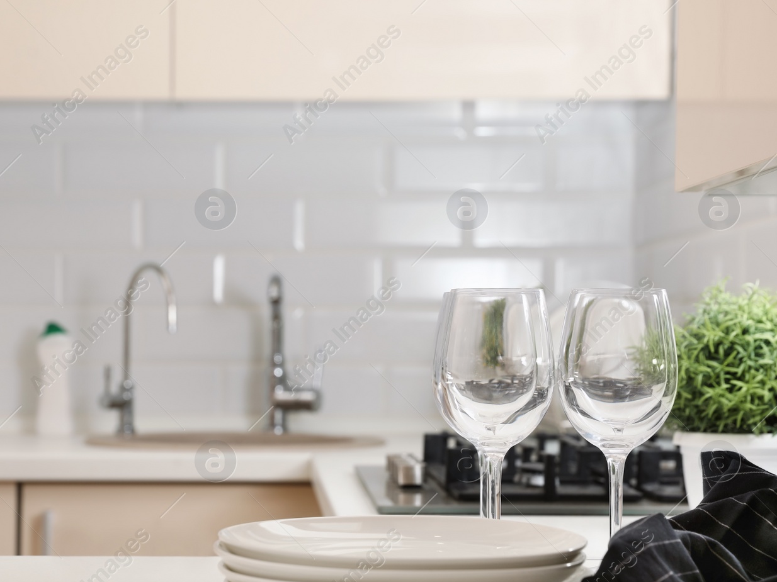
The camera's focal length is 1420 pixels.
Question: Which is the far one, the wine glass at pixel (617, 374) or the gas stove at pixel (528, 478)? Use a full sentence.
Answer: Between the gas stove at pixel (528, 478) and the wine glass at pixel (617, 374), the one that lies farther from the camera is the gas stove.

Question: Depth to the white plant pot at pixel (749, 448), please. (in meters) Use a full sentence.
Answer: The white plant pot at pixel (749, 448) appears at a camera distance of 1.487 meters.

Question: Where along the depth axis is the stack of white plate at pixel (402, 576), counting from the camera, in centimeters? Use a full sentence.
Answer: Looking through the camera, the stack of white plate at pixel (402, 576) is about 96.5 centimeters away.

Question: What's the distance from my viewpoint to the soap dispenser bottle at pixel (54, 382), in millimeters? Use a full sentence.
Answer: The z-distance from the camera to the soap dispenser bottle at pixel (54, 382) is 2610 millimeters.

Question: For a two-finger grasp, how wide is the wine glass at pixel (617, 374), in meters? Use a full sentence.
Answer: The width across the wine glass at pixel (617, 374) works out to 0.092 meters.

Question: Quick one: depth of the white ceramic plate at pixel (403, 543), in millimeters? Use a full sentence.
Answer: The white ceramic plate at pixel (403, 543) has a depth from the camera of 1045 millimeters.

